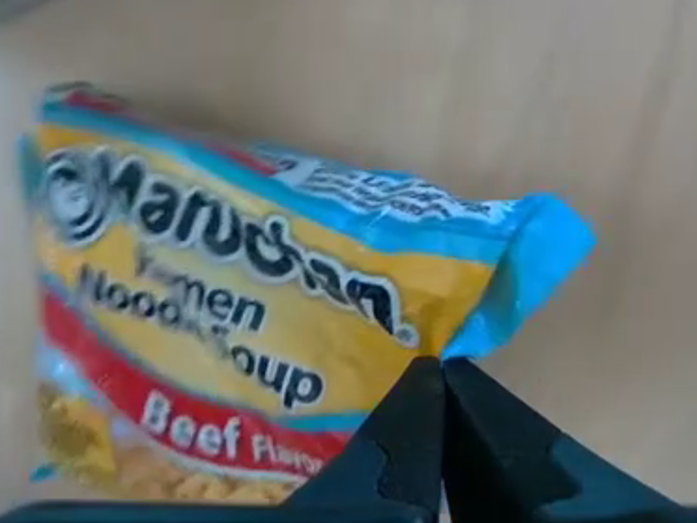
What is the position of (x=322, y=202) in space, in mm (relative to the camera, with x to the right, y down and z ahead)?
(-5, -12, 127)

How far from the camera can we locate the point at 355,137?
15.1cm

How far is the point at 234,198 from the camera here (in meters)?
0.136

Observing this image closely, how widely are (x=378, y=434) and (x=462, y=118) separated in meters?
0.089

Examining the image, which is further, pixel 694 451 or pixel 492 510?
pixel 694 451

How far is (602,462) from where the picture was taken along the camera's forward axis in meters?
0.066

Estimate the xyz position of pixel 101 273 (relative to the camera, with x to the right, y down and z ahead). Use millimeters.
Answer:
(-62, 3, 156)

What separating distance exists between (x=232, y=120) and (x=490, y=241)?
0.272ft

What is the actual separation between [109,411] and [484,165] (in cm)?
11.5

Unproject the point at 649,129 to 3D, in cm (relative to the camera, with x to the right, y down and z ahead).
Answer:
(6.4, -2.8, 12.5)

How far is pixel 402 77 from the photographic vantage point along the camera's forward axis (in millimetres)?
143

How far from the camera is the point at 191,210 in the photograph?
14.2cm

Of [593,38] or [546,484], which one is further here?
[593,38]

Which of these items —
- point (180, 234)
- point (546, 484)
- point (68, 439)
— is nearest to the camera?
point (546, 484)

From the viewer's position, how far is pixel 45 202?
6.40 inches

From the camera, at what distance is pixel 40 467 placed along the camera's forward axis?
22.1 cm

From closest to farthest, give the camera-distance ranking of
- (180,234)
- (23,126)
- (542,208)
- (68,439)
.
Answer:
(542,208) < (180,234) < (68,439) < (23,126)

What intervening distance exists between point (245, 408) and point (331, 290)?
0.038 m

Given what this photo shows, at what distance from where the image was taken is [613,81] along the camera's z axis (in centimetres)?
12.6

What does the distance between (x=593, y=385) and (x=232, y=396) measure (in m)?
0.085

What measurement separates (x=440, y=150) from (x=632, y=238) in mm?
48

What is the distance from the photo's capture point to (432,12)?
0.138 meters

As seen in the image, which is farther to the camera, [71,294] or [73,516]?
[71,294]
